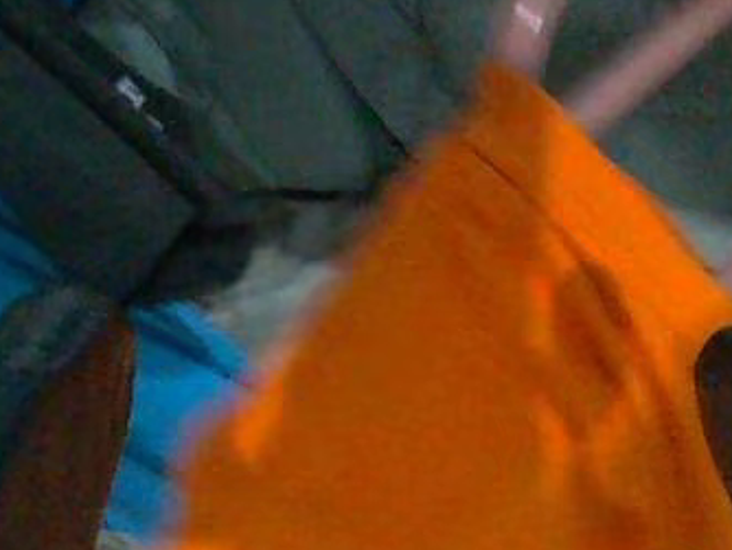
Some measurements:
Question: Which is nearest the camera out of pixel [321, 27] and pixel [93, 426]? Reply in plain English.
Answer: Pixel [93, 426], I think.

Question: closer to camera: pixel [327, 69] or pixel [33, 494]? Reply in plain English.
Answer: Pixel [33, 494] is the nearer one.

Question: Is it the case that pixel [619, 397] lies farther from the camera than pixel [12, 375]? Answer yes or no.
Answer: Yes.

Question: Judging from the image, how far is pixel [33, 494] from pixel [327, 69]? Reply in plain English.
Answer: 1074 millimetres

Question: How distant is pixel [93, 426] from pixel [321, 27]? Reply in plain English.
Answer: About 1005 millimetres, straight-line.

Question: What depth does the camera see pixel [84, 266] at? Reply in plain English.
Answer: I'd estimate 645 millimetres.

